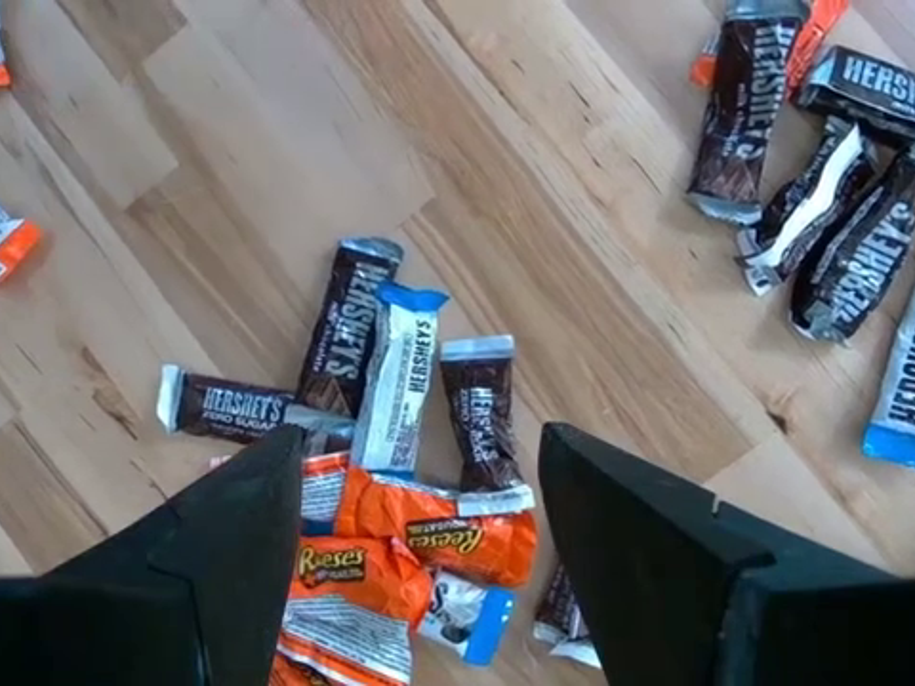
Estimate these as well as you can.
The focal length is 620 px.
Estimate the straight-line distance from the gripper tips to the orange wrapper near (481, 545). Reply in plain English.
The distance from the fingertips to the orange wrapper near (481, 545) is 168 mm.
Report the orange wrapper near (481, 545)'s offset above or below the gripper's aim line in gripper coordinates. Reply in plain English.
The up/down move of the end effector in its own frame that lines it up with the orange wrapper near (481, 545) is 114 mm down.
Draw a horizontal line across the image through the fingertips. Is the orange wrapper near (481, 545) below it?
Yes.
